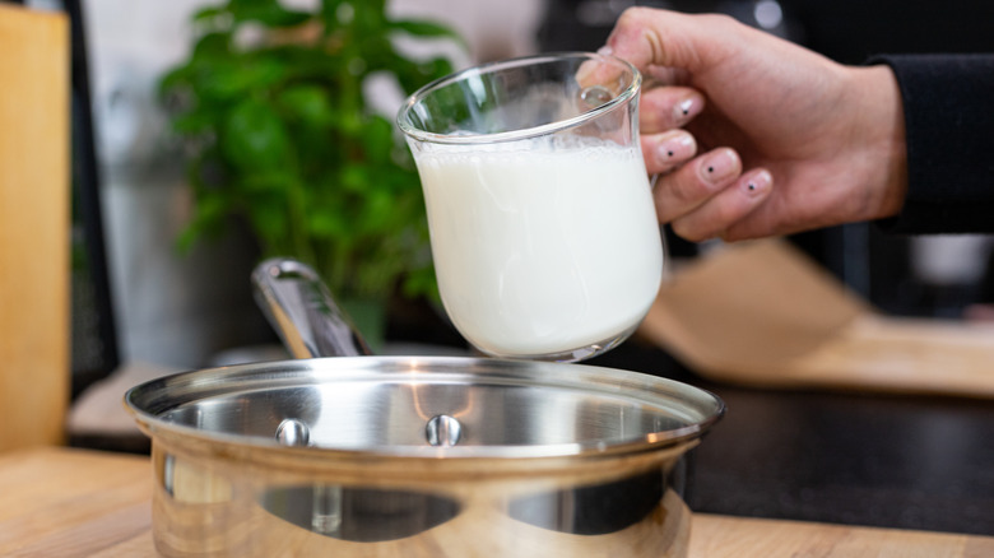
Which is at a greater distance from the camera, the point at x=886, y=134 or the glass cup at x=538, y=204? the point at x=886, y=134
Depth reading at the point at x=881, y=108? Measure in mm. 656 millimeters
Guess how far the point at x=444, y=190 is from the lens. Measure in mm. 494 millimeters
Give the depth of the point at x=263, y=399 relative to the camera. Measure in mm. 469 millimeters
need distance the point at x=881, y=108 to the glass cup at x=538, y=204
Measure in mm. 236 millimeters
